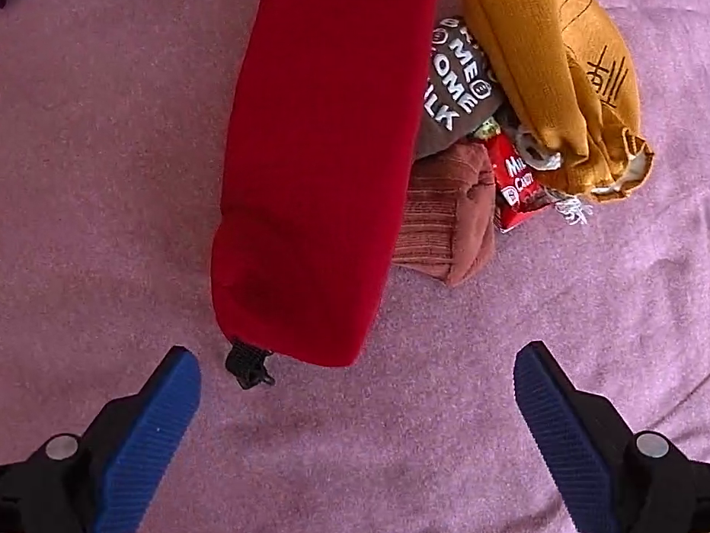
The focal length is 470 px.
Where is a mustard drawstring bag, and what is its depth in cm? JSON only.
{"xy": [554, 70], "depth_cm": 18.6}
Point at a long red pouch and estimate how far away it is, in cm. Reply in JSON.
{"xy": [325, 146], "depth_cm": 17.0}
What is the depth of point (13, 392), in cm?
18.2
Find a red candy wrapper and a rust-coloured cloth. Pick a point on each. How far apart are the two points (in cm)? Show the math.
Red candy wrapper: pixel (519, 188), depth ~ 20.6 cm
Rust-coloured cloth: pixel (443, 215), depth ~ 18.5 cm
Gap in the image plane ~ 4.2 cm
Depth gap = 20.6 - 18.5 = 2.1 cm
Distance = sqrt(gap in the image plane**2 + depth gap**2) = sqrt(4.2**2 + 2.1**2) = 4.7 cm
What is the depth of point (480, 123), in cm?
20.2
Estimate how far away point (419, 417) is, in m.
0.197
